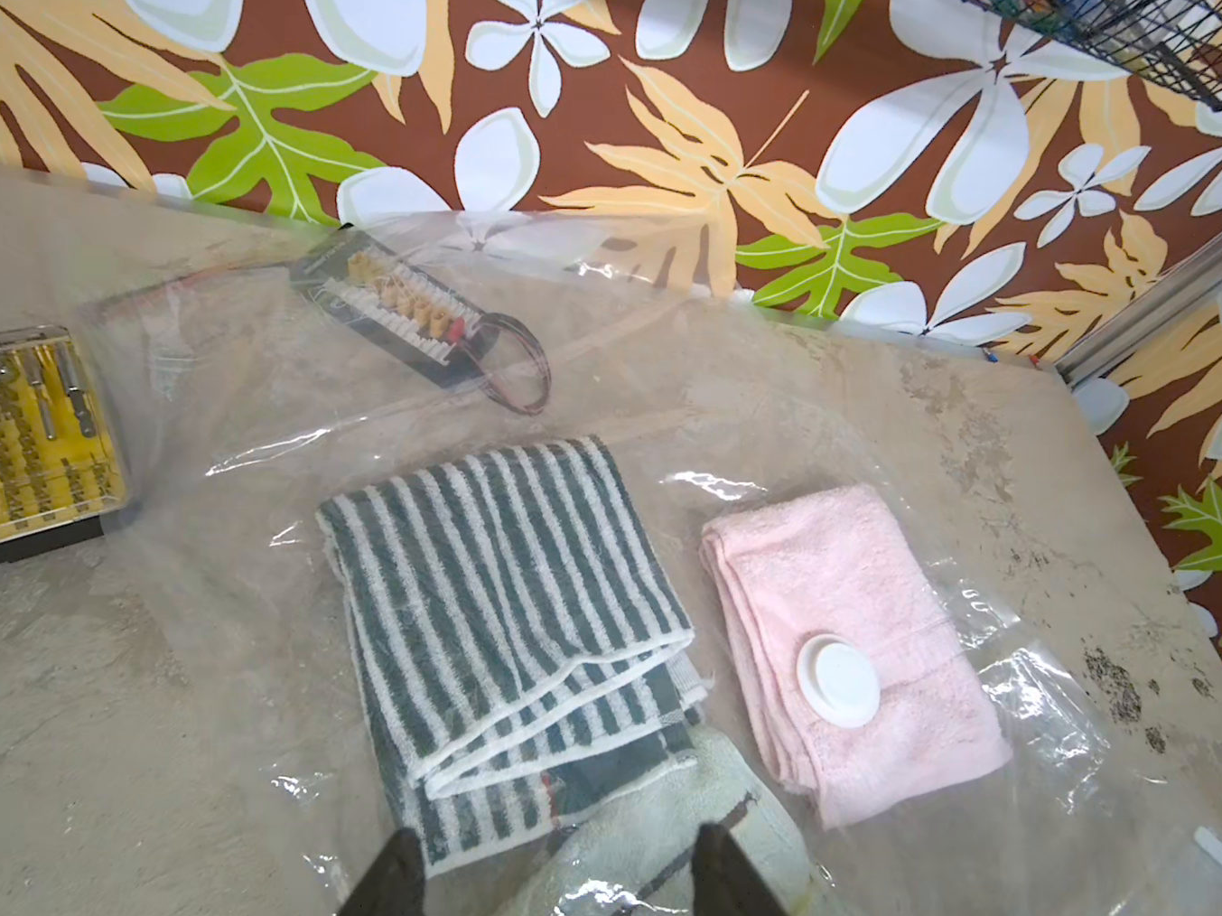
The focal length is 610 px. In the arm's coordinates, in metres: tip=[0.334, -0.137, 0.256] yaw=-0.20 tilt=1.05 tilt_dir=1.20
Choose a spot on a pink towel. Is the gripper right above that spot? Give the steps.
Pink towel: pixel (811, 562)
Going straight down, the gripper lands at: (419, 900)
Offset right in the image: about 0.235 m
Offset up in the image: about 0.188 m
Image right, in the arm's axes = (cos(yaw), sin(yaw)) = (cos(-0.20), sin(-0.20)) = (0.980, -0.199)
Image up, in the arm's axes = (-sin(yaw), cos(yaw)) = (0.199, 0.980)
Move = offset right * image right + offset up * image up = 0.235 * (0.980, -0.199) + 0.188 * (0.199, 0.980) = (0.268, 0.137) m
New position = tip + move = (0.334, -0.137) + (0.268, 0.137) = (0.602, 0.000) m
Distance to move = sqrt(0.268^2 + 0.137^2) = 0.301 m
Lined up (within 0.02 m)? 0.301 >= 0.02, so no
